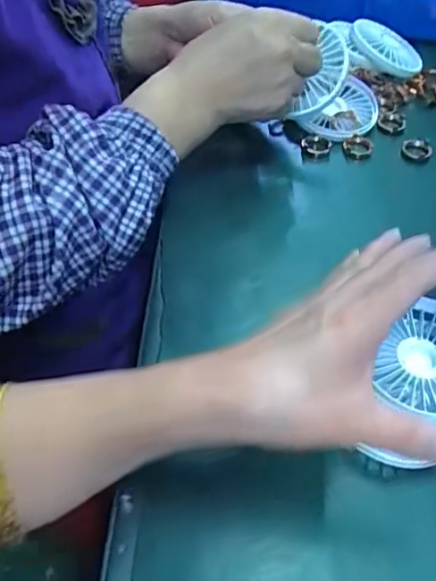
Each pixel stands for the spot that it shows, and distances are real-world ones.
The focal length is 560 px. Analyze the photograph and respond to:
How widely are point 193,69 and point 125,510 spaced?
0.317 metres

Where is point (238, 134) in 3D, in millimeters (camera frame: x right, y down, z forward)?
(18, -135, 490)

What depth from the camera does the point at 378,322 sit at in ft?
0.856

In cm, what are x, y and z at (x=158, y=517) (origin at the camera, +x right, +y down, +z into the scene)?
(-3.3, 12.5, 30.9)

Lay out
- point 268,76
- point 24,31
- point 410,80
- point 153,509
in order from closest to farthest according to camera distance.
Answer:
point 153,509 → point 24,31 → point 268,76 → point 410,80

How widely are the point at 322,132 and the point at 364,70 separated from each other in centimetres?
12.3

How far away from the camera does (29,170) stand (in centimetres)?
37.3

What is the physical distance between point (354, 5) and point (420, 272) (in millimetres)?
535

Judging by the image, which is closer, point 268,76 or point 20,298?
point 20,298

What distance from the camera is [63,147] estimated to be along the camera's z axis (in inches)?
14.86

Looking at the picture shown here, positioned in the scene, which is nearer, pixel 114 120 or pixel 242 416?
pixel 242 416

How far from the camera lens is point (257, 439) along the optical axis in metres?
0.258

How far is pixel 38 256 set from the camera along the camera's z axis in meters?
0.376

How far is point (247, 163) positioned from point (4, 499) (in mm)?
342

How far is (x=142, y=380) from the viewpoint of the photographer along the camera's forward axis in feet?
0.910

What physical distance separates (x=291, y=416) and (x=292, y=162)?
0.318 m

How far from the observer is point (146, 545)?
0.298m

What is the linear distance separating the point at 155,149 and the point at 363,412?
255 mm

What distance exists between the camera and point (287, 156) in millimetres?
511

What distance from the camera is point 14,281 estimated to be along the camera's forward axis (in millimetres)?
372

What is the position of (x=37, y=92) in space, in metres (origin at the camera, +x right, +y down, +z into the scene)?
(-0.137, -0.150, 0.436)

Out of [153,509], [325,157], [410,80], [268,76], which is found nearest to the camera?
[153,509]
